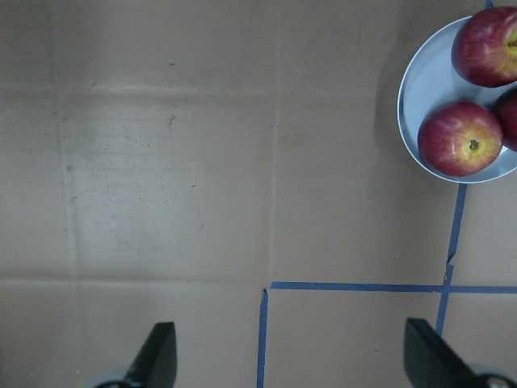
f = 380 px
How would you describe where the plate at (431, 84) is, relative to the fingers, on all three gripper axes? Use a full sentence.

The hand-frame displacement from the fingertips to the plate at (431, 84) is 17.9 cm right, 15.4 cm up and 28.1 cm forward.

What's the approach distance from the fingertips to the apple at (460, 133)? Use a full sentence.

Moving straight along its axis, the tool tip reaches the level of the apple at (460, 133) after 22.7 cm.

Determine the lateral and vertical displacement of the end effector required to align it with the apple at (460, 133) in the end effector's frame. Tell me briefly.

Shift 18.7 cm right and 9.6 cm up.

